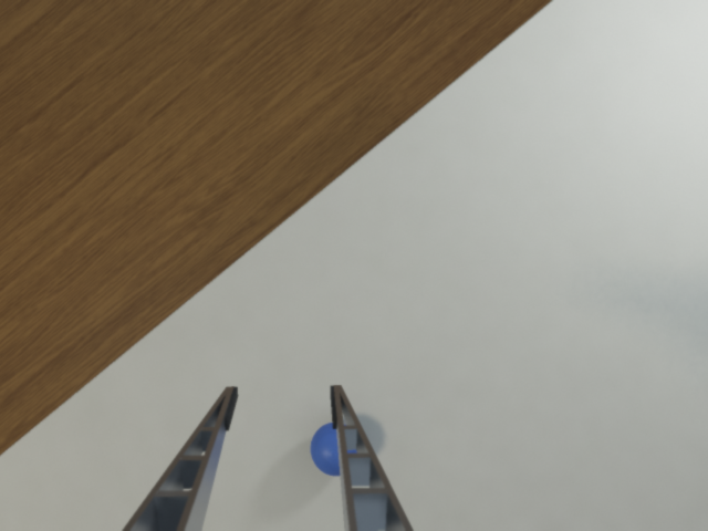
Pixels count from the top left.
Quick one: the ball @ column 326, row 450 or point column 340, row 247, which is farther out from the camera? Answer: Point column 340, row 247.
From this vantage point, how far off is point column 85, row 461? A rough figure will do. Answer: Roughly 40 cm.
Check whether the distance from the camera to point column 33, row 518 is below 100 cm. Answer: Yes.
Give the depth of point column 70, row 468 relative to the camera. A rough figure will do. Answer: Roughly 40 cm.
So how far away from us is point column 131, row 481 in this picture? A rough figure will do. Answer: Roughly 39 cm.
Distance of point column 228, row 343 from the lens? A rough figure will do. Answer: Roughly 41 cm.
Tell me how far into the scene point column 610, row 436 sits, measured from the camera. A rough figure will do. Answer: Roughly 39 cm.
